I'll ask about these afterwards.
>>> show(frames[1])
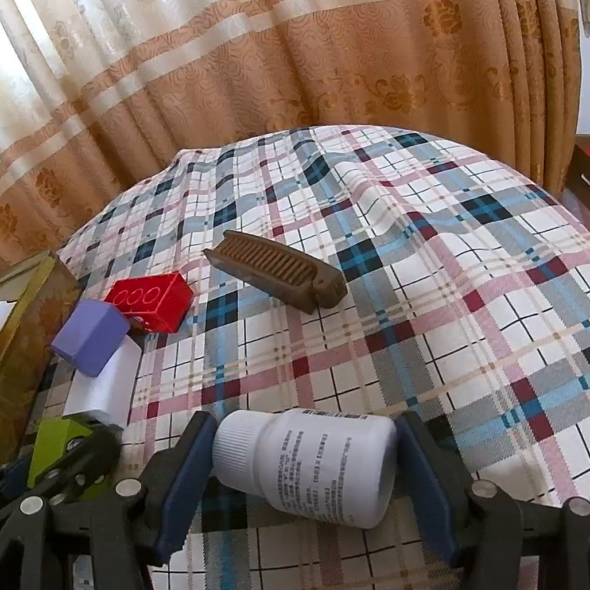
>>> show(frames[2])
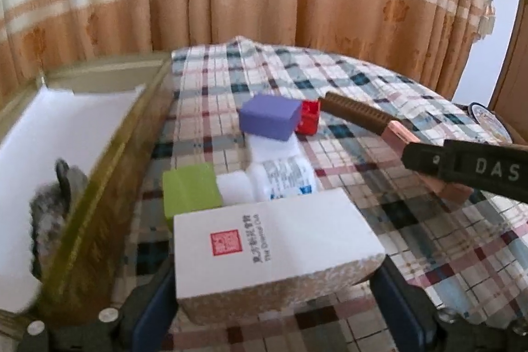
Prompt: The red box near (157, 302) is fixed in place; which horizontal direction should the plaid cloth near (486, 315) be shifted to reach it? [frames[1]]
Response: Left.

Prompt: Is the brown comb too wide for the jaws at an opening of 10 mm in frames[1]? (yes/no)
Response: Yes.

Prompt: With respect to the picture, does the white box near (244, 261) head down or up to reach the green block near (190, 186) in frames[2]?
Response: Up.

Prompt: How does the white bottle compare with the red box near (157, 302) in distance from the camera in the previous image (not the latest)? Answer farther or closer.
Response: Closer.

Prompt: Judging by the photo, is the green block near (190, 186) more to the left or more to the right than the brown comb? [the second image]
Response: Left.

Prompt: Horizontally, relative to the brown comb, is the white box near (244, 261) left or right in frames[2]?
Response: Left.

